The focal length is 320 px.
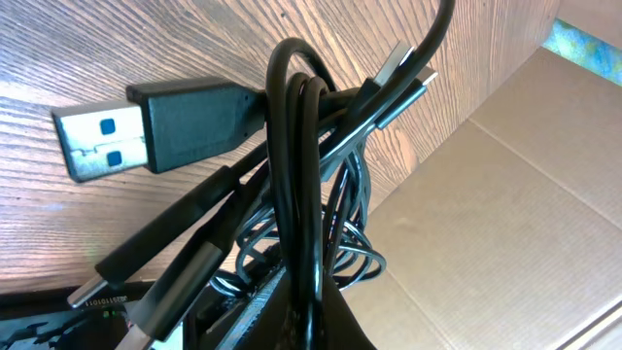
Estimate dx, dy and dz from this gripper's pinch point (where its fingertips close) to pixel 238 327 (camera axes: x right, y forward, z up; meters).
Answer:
(-0.042, 0.090, -0.056)

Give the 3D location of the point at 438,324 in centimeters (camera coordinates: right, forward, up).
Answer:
(27.5, 68.2, -32.3)

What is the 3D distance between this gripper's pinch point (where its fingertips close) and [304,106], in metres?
0.055

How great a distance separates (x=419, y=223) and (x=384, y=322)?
0.805ft

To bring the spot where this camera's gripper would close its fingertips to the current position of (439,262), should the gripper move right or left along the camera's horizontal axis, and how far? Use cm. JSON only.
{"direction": "right", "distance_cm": 28.7}

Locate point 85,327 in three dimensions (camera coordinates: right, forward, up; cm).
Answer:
(-22.2, 30.5, -14.8)

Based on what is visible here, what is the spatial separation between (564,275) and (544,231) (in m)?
0.085

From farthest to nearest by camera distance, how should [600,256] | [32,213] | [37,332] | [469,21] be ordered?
[600,256] → [469,21] → [37,332] → [32,213]

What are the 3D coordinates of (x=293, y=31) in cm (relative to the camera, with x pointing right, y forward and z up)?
(-1.6, 26.9, 12.3)

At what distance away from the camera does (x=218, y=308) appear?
0.677 feet

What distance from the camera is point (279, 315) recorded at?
0.066 m

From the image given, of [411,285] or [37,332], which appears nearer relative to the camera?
[37,332]

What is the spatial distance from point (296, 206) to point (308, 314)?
28 millimetres

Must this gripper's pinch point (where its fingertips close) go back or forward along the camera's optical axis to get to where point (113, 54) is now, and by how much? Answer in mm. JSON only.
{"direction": "forward", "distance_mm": 103}

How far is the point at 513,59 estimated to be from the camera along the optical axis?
641 millimetres

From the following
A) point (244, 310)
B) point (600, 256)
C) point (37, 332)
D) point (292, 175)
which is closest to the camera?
point (292, 175)

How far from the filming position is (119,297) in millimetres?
344

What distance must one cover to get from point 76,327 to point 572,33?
931 mm

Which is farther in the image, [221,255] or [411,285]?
[411,285]

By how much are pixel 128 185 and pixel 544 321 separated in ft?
2.430

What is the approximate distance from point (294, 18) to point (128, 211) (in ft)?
0.763

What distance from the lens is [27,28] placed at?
16.6 centimetres

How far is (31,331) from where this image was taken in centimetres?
28.7

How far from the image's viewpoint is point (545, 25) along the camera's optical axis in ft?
2.015

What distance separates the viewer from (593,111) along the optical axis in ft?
2.053

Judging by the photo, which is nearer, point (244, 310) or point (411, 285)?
point (244, 310)

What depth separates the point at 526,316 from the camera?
614mm
